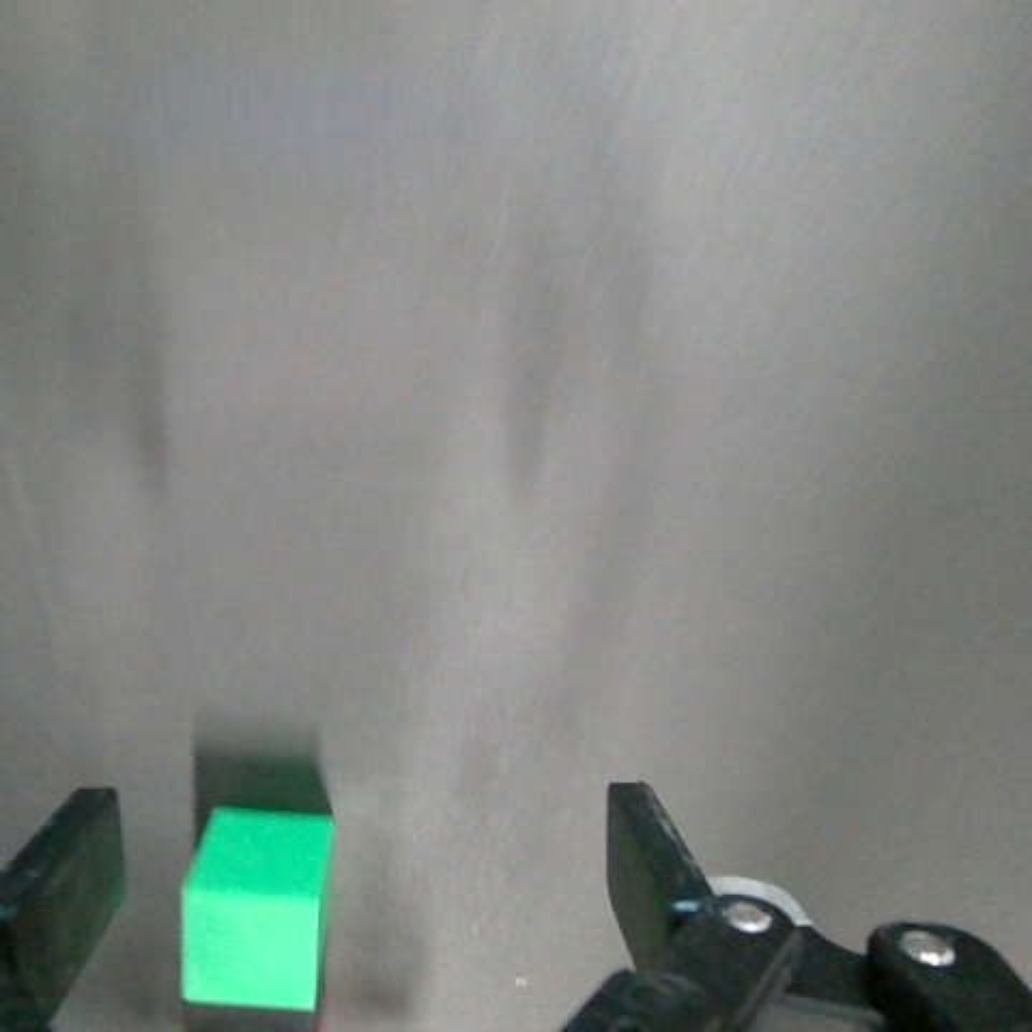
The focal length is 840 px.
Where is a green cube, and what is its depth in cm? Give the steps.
Location: (256, 880)
Edges: (183, 903), (325, 914)
Apparent span = √((325 − 183)² + (914 − 903)²) = 142 px
Actual span ≈ 3.5 cm
Depth = focal length × actual span ÷ apparent span = 840 × 3.5 ÷ 142 = 20.7 cm
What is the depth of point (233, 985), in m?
0.210
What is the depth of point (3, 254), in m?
0.198
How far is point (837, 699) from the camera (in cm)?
22.9
